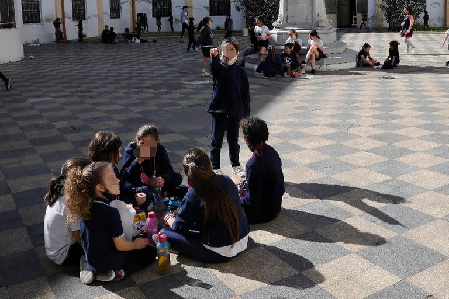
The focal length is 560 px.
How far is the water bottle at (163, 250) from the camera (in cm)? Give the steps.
Opposite edges: (161, 232), (164, 274)
Actual size: about 31.6 cm
Size in pixels = sqrt((164 - 161)^2 + (274 - 232)^2) = 42 px
Distance from the camera = focal length * actual size / size in pixels = 560 * 31.6 / 42 = 421.3 cm
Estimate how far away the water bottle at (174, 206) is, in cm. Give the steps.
Opposite edges: (173, 197), (174, 214)
Actual size: about 16.7 cm
Size in pixels = sqrt((174 - 173)^2 + (214 - 197)^2) = 17 px
Distance from the camera = focal length * actual size / size in pixels = 560 * 16.7 / 17 = 550.1 cm
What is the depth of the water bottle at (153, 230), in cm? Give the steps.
Opposite edges: (152, 211), (152, 245)
Actual size: about 27.5 cm
Size in pixels = 245 - 211 = 34 px
Distance from the camera = focal length * actual size / size in pixels = 560 * 27.5 / 34 = 452.9 cm
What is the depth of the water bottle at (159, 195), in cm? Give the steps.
Opposite edges: (155, 176), (157, 211)
Actual size: about 34.1 cm
Size in pixels = sqrt((157 - 155)^2 + (211 - 176)^2) = 35 px
Distance from the camera = focal length * actual size / size in pixels = 560 * 34.1 / 35 = 545.6 cm
